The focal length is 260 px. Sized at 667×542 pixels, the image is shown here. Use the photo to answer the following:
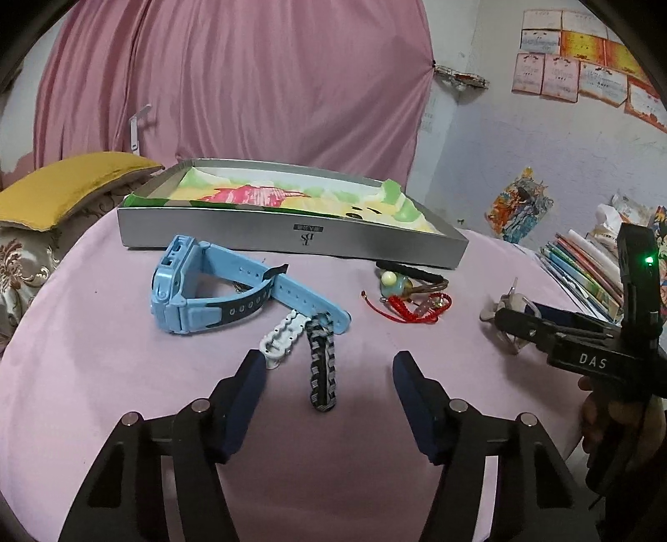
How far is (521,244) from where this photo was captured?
85.0 centimetres

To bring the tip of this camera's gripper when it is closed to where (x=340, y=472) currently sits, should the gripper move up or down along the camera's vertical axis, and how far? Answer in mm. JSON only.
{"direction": "down", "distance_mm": 42}

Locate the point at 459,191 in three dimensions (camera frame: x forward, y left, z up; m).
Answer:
(1.211, -0.715, 0.545)

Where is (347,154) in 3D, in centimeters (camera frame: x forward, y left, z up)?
(121.5, -9.1, 72.1)

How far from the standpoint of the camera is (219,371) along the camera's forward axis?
0.11 meters

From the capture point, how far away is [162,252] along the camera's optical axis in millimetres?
176

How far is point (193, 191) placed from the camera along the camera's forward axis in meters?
0.29

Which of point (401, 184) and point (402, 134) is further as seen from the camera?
point (401, 184)

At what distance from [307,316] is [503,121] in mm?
1379

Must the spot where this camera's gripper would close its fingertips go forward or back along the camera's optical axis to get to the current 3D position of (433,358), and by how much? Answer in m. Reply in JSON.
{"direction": "forward", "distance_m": 0.023}

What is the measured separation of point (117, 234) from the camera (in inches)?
7.08

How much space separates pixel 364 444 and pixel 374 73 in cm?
144.8

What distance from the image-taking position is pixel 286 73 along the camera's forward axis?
89.1 centimetres

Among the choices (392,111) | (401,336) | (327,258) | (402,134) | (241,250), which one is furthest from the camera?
(402,134)

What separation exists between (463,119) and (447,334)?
1528 millimetres

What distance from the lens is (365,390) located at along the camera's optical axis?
0.12 metres

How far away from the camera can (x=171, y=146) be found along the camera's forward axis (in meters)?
0.98

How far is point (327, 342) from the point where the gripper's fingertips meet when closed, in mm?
12

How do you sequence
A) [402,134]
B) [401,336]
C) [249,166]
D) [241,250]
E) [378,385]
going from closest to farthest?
[378,385]
[401,336]
[241,250]
[249,166]
[402,134]

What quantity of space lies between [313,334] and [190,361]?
0.229 ft

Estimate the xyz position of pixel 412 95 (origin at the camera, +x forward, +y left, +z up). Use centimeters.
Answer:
(103.8, -44.7, 105.6)

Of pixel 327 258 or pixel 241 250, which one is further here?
pixel 327 258

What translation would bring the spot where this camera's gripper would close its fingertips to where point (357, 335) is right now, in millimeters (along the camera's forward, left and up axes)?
(25, -17, 7)

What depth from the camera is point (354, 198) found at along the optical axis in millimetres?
397

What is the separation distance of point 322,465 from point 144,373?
0.312 feet

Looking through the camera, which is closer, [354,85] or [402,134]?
[354,85]

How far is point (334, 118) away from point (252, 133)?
42.3 cm
